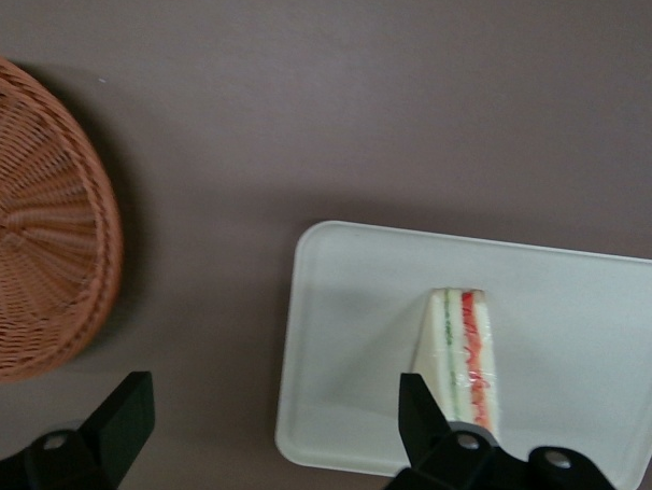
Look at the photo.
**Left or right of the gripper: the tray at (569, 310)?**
Right.

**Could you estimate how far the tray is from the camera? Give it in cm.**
38.7 cm.

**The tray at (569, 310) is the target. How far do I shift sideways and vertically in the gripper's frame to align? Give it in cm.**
25.5 cm right, 4.7 cm down.

